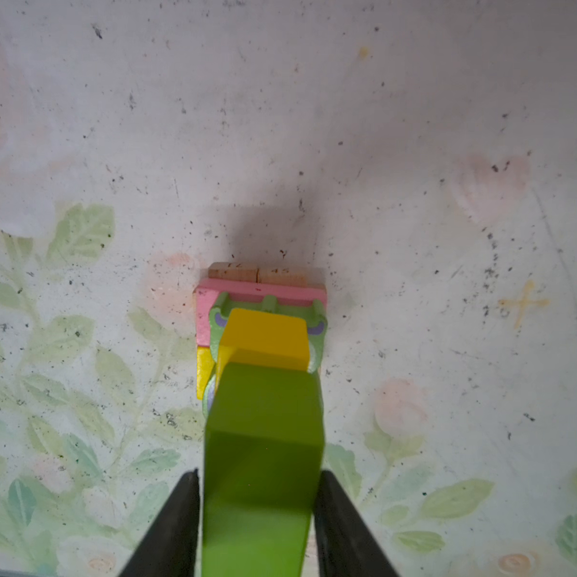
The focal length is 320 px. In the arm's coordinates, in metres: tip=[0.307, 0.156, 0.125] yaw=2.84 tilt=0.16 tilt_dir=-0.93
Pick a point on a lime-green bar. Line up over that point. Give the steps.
Lime-green bar: at (262, 439)
Spot straight below the gripper: (253, 491)
Gap right in the image ≈ 0.002 m
Gap up in the image ≈ 0.026 m
Image right, in the arm's axes = (cos(yaw), sin(yaw)) = (cos(2.84), sin(2.84)) = (-0.955, 0.297)
Image up, in the arm's axes = (-sin(yaw), cos(yaw)) = (-0.297, -0.955)
Move = gap right × image right + gap up × image up = 0.002 × (-0.955, 0.297) + 0.026 × (-0.297, -0.955) = (-0.010, -0.024) m
New position = tip + move = (0.307, 0.156) + (-0.010, -0.024) = (0.297, 0.132) m
Distance to move = √((-0.010)² + (-0.024)²) = 0.026 m
Lined up before moving (within 0.02 m)? 0.026 ≥ 0.02, so no
